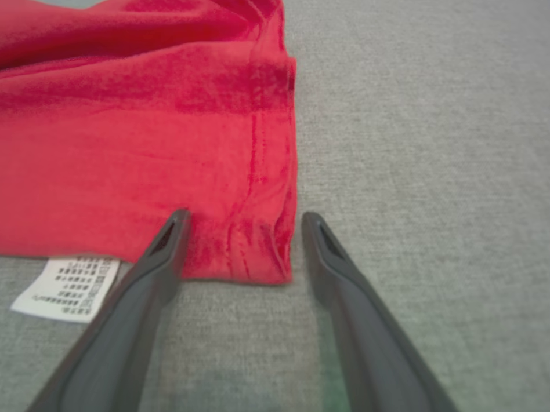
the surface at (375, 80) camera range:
15 cm.
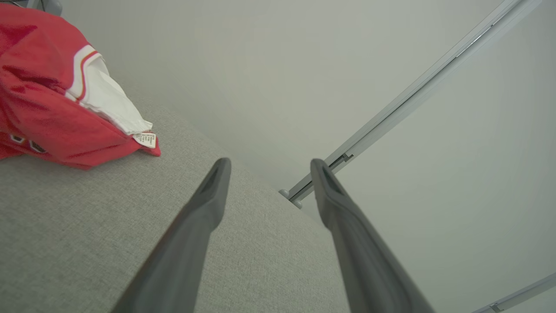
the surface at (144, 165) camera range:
27 cm.
